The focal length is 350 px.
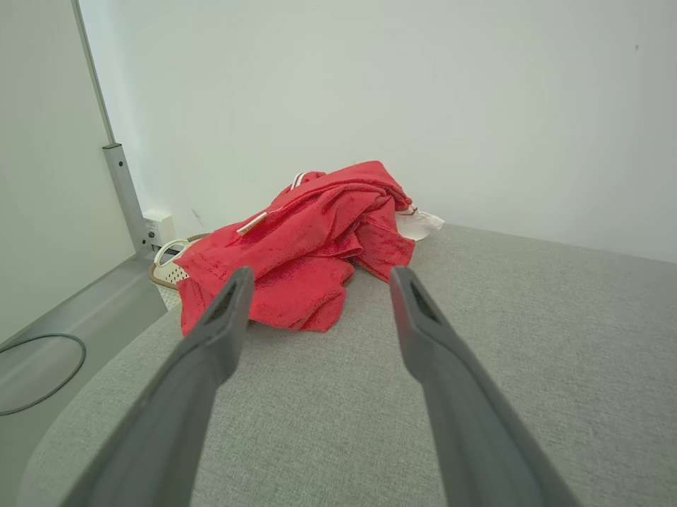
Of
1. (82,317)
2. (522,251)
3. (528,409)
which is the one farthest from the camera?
(82,317)

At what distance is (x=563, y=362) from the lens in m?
0.270

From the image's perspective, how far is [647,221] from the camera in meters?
0.548

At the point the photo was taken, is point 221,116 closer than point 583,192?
No

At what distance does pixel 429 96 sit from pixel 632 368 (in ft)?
1.560

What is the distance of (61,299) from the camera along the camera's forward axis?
732 millimetres

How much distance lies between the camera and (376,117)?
623 mm

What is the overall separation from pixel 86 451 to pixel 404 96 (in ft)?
2.034

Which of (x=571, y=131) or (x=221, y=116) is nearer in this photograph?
(x=571, y=131)

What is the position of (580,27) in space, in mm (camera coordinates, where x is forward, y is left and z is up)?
(475, -336, 314)

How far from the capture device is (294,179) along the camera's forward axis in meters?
0.734

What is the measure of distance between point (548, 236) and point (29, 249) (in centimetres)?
98.6

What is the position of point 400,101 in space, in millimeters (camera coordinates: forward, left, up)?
(599, -107, 265)

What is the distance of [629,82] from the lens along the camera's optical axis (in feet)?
1.590

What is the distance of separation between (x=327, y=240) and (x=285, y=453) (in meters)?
0.168

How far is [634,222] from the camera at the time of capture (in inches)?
21.88

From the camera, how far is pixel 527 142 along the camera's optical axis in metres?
0.561

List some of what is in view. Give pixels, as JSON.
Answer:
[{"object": "dark cable", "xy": [17, 380]}]
